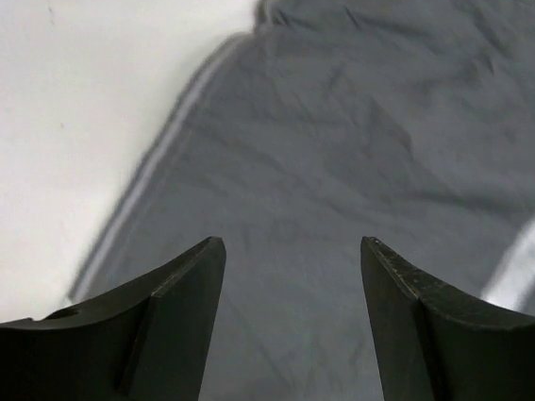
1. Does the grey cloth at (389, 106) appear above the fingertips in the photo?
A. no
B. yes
B
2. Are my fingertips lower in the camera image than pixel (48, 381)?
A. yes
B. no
B
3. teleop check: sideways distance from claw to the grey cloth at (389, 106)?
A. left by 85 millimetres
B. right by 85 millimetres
B
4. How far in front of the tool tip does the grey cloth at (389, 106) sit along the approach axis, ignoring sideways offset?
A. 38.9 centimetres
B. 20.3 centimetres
B
